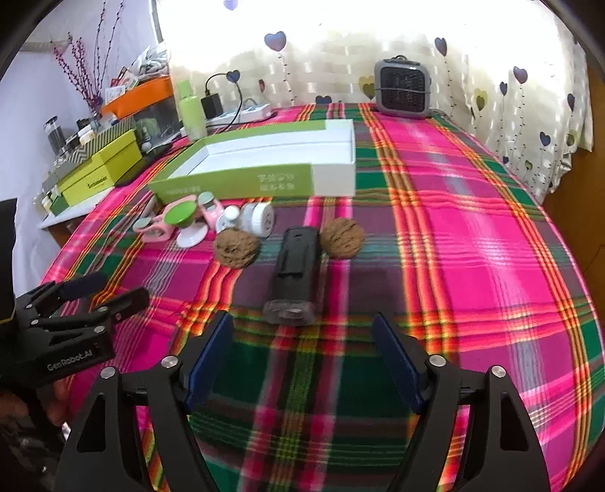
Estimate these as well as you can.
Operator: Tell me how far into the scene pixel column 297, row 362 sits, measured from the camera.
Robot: approximately 11.4 centimeters
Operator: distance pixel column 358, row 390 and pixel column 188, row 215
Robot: approximately 17.5 centimeters
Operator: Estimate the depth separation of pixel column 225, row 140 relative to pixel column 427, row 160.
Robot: approximately 8.0 centimeters
